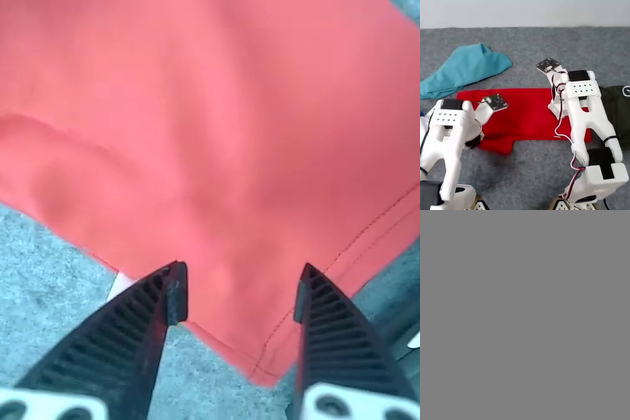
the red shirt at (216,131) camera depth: 0.16 meters
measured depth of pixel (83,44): 0.14 meters
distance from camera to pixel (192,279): 0.18 meters
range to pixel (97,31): 0.14 meters
